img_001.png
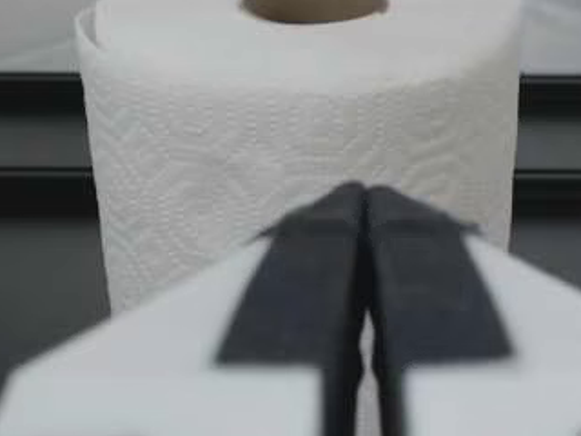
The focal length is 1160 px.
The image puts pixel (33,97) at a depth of 820 millimeters.
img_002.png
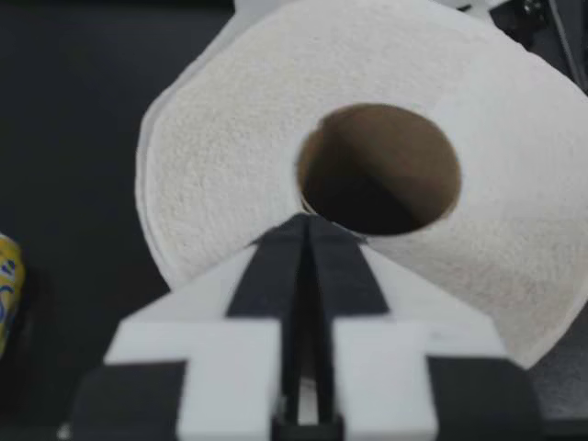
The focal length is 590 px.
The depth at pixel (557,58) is 407 millimeters.
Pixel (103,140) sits 378 millimeters from the camera.
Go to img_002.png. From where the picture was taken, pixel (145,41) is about 407 millimeters away.
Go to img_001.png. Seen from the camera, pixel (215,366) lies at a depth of 73 millimeters.
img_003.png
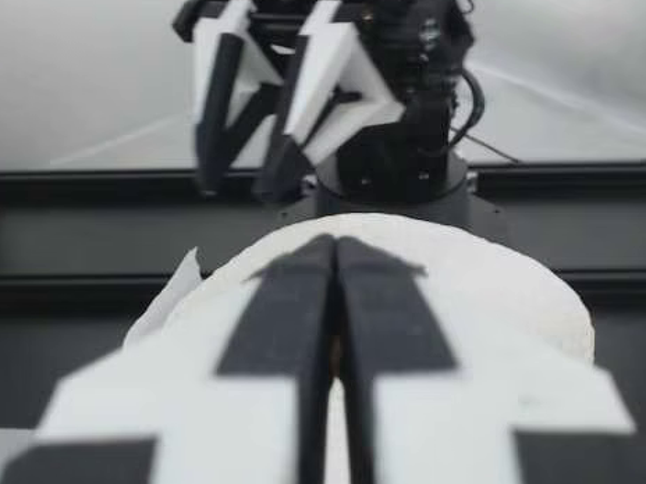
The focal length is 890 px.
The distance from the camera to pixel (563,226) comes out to 671 millimeters.
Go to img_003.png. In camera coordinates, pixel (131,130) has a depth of 758 millimeters.
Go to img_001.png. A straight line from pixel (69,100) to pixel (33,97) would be 25 millimeters long.
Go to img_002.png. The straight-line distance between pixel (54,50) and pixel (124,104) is 71 millimeters.
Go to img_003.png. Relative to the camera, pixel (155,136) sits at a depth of 762 millimeters.
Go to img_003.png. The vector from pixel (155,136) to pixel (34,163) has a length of 107 millimeters.
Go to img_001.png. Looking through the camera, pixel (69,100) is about 818 millimeters away.
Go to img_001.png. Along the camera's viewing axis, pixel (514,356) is 73 millimeters out.
